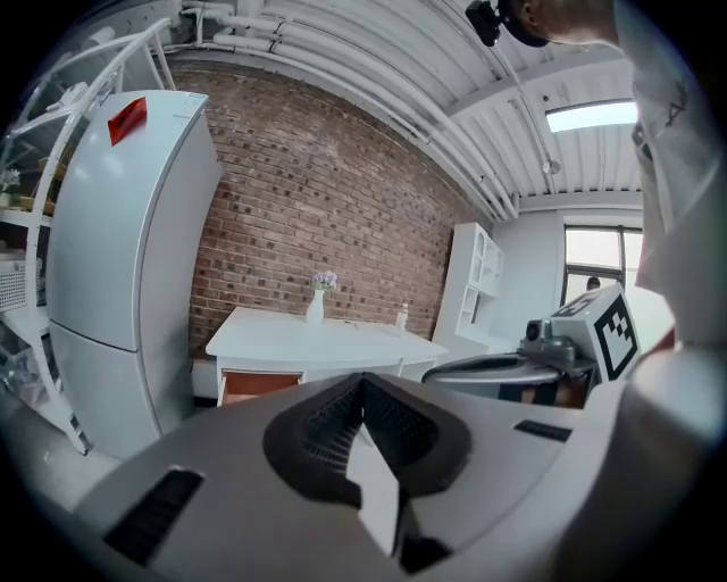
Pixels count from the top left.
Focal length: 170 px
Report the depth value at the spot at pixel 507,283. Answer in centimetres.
Its depth is about 218.3 cm.
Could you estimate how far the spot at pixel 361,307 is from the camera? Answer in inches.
The depth is 52.9 in.
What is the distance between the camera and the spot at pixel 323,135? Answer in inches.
That's 38.9 in.
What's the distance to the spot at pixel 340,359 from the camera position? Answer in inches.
Looks like 23.8 in.
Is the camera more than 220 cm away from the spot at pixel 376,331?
Nope.
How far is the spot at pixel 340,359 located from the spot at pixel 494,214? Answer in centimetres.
Roughly 307.3 cm.
